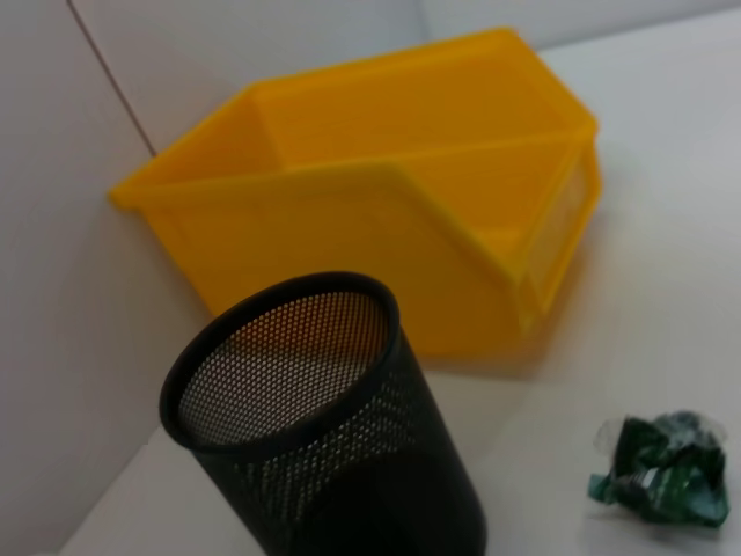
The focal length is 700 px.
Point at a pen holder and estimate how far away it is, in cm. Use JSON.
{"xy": [325, 440], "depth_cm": 19.4}
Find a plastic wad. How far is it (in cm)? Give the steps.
Pixel: (662, 469)
Edges: (655, 522), (667, 413)
Size in the image = √((667 - 655)² + (522 - 413)²) = 110 px
Actual size ≈ 3.7 cm
Depth = focal length × actual size / size in the image = 700 × 3.7 / 110 = 23.5 cm
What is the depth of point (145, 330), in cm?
39.1
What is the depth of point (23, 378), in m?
0.331
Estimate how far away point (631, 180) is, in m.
0.434
